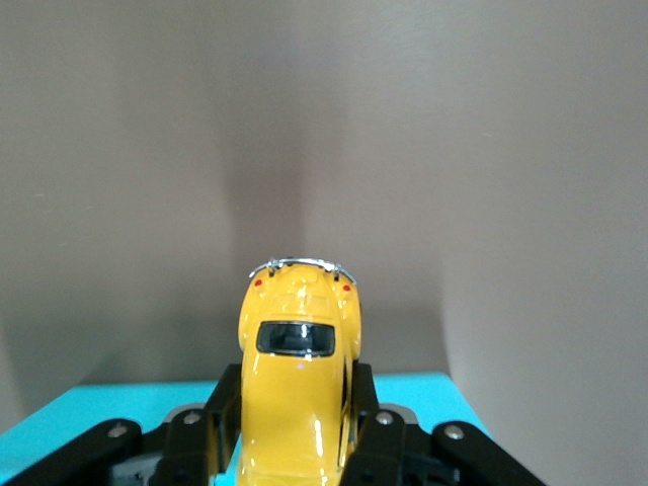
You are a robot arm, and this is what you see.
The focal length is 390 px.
Distance from the spot at pixel 157,85 to the spot at pixel 200,130, in cm?
4.1
Point to the car, then give the depth in cm.
297,386, 12.7 centimeters
Can you measure the spot at pixel 530,77 to the spot at pixel 208,109, in cm?
21.5
